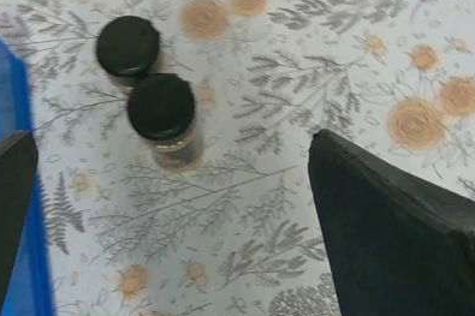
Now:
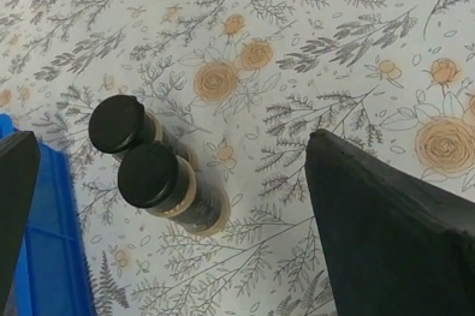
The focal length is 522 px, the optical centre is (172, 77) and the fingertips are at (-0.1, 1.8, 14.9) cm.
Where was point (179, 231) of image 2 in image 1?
[147, 163]
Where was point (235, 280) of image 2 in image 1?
[200, 219]
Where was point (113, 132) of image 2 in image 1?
[127, 55]
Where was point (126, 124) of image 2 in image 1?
[139, 53]
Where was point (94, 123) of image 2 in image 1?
[102, 44]
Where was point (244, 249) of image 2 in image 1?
[213, 190]
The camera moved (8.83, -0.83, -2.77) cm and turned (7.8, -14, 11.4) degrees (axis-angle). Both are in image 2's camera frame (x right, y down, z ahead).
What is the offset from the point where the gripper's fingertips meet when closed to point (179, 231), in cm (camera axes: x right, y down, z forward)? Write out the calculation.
In image 1: (147, 163)
Lens distortion: small
With the camera's turn undone = (147, 163) rotated by (-7.8, 14, -11.4) degrees = (303, 231)
Disparity in x = 303 − 179 = 124 px
Pixels from centre = 303 − 172 = 131 px
Depth = (focal length × move right − pixels from centre × move ahead) / disparity = (522 × 8.83 − 131 × (-2.77)) / 124 = (4609.26 − (-362.87)) / 124 = 4972.13 / 124 = 40.1 cm
Right of the camera = (x − centre x) × depth / focal length = (179 − 172) × 40.1 / 522 = 0.5 cm
Down from the camera = (y − centre y) × depth / focal length = (231 − 77) × 40.1 / 522 = 11.8 cm
From the fingertips = (right, down, depth) − fingertips = (0.5, 11.8, 40.1) − (-0.1, 1.8, 14.9) = (0.6, 10.0, 25.2) cm
Between the fingers? no
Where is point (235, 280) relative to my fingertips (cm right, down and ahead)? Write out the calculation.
In image 1: (200, 219)
Lens distortion: small
With the camera's turn undone = (200, 219) rotated by (-7.8, 14, -11.4) degrees = (375, 286)
Disparity in x = 375 − 235 = 140 px
Pixels from centre = 375 − 172 = 203 px
Depth = (focal length × move right − pixels from centre × move ahead) / disparity = (522 × 8.83 − 203 × (-2.77)) / 140 = (4609.26 − (-562.31)) / 140 = 5171.57 / 140 = 36.9 cm
Right of the camera = (x − centre x) × depth / focal length = (235 − 172) × 36.9 / 522 = 4.5 cm
Down from the camera = (y − centre y) × depth / focal length = (280 − 77) × 36.9 / 522 = 14.3 cm
From the fingertips = (right, down, depth) − fingertips = (4.5, 14.3, 36.9) − (-0.1, 1.8, 14.9) = (4.6, 12.5, 22.0) cm
Between the fingers? no
